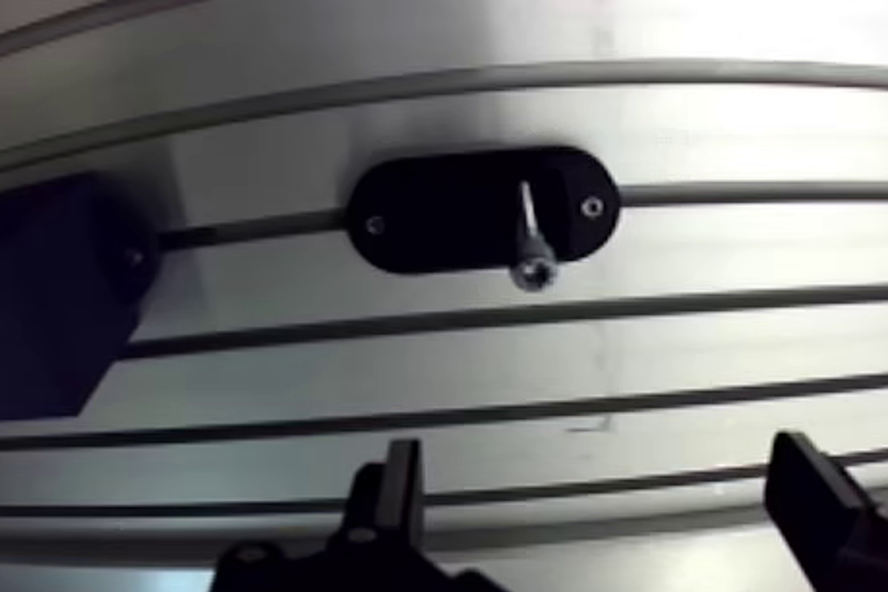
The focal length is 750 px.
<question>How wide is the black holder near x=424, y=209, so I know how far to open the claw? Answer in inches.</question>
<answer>Around 1.8in</answer>
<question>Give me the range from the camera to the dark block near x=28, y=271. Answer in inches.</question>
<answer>Around 8.8in</answer>
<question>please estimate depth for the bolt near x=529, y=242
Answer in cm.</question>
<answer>Around 24.4cm</answer>
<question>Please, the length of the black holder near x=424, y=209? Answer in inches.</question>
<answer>Around 4.1in</answer>
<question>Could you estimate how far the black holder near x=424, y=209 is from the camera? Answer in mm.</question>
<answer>Around 271mm</answer>
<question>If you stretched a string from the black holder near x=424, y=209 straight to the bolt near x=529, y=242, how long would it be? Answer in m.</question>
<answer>Around 0.048m</answer>
